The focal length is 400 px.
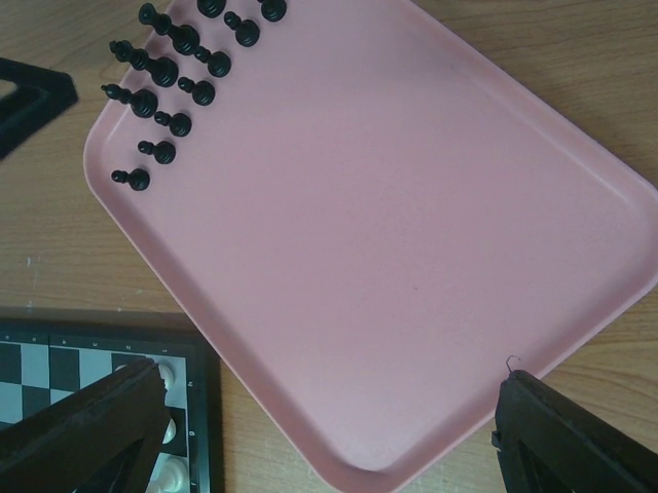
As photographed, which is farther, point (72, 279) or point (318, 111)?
point (72, 279)

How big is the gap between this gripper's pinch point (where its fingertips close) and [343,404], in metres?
0.149

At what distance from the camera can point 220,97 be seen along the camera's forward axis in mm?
259

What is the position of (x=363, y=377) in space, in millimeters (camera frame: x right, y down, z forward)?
(19, 75, 228)

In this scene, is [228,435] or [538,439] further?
[228,435]

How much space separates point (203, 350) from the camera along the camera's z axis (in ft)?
0.831

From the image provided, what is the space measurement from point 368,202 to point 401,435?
0.428 feet

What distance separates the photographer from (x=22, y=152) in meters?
0.333

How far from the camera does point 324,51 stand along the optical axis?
0.233 metres

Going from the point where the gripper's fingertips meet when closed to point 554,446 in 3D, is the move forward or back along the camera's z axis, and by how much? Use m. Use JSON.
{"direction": "back", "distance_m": 0.027}

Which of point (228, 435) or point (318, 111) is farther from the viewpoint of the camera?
point (228, 435)

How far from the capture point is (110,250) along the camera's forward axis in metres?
0.299

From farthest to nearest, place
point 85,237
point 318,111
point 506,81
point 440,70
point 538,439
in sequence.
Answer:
point 85,237 > point 318,111 > point 440,70 > point 506,81 > point 538,439

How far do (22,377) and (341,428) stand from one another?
259 mm

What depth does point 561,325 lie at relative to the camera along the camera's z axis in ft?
0.628

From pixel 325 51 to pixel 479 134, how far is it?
0.331 ft

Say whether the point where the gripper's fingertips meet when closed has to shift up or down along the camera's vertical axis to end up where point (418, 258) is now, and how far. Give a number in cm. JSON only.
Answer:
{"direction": "up", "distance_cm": 2.7}

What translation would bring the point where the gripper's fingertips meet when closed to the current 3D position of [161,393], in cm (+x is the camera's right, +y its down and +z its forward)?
(-3.9, 0.0, -0.5)

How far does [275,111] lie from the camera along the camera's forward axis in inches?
9.67

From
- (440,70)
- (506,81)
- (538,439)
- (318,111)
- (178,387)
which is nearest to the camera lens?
(538,439)

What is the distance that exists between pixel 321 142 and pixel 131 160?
5.75 inches

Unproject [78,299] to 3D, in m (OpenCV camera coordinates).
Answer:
(-0.196, 0.042, 0.311)

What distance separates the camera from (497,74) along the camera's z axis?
0.628 ft

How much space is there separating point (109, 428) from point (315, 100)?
0.676ft

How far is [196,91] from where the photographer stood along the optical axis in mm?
256

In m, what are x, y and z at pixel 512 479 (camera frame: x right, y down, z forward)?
(0.038, 0.048, 0.082)

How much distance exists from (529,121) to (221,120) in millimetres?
181
